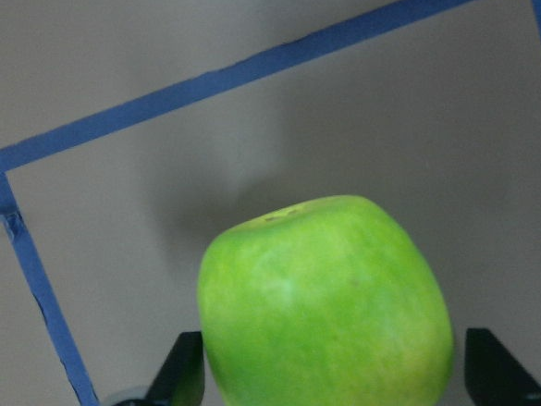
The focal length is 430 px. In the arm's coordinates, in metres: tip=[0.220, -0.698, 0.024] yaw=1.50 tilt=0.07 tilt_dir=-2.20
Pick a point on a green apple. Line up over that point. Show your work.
Green apple: pixel (324, 313)
Spot straight below the gripper: (331, 339)
Gap right in the image ≈ -0.002 m
Gap up in the image ≈ 0.022 m
Image right, in the arm's axes = (cos(yaw), sin(yaw)) = (cos(1.50), sin(1.50)) = (0.071, 0.997)
Image up, in the arm's axes = (-sin(yaw), cos(yaw)) = (-0.997, 0.071)
Move = gap right · image right + gap up · image up = -0.002 · (0.071, 0.997) + 0.022 · (-0.997, 0.071) = (-0.022, 0.000) m
New position = tip + move = (0.220, -0.698) + (-0.022, 0.000) = (0.198, -0.698) m
Length of the move = √((-0.022)² + 0.000²) = 0.022 m
Already lined up (within 0.02 m)? 0.022 ≥ 0.02, so no
